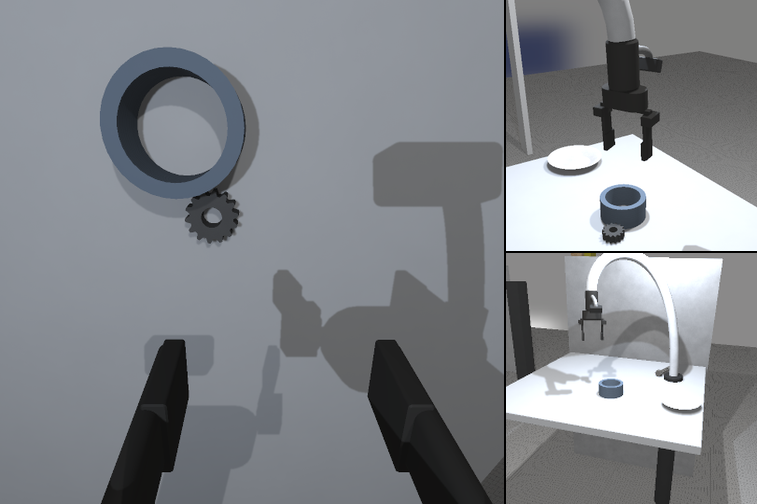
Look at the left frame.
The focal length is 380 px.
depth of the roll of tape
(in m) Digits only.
0.277
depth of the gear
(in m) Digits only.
0.317
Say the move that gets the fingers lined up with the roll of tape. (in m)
left by 0.102 / up by 0.079
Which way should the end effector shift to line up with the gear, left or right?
left
